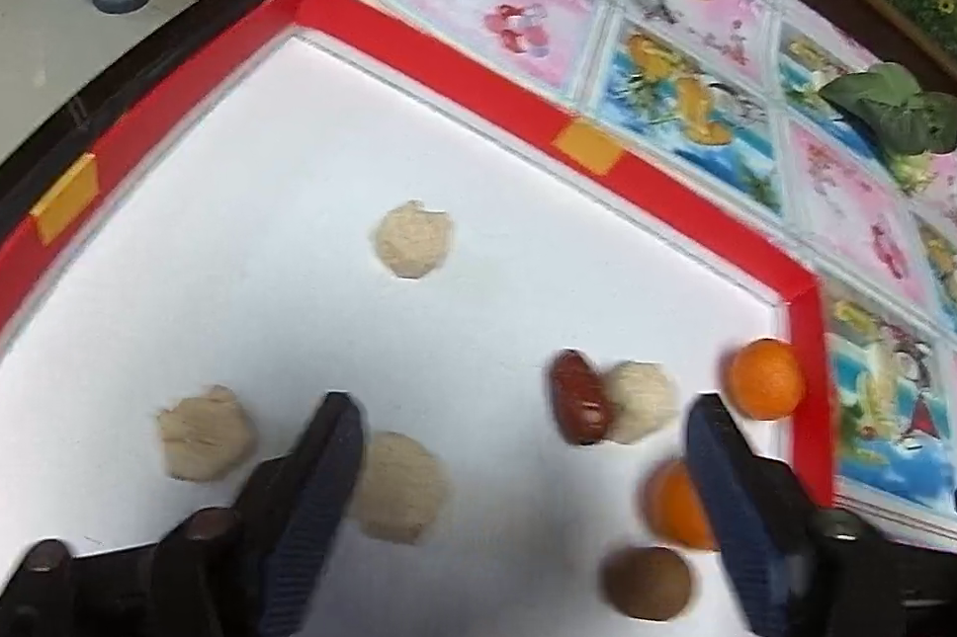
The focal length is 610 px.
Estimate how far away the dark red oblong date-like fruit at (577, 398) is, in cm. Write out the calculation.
Actual size ≈ 2.9 cm
Opposite edges: (560, 351), (595, 443)
Size in the image = √((595 − 560)² + (443 − 351)²) = 98 px
Depth = focal length × actual size / size in the image = 610 × 2.9 / 98 = 18.1 cm
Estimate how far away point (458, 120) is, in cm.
23.0
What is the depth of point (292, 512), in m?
0.076
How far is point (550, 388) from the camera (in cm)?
17.8
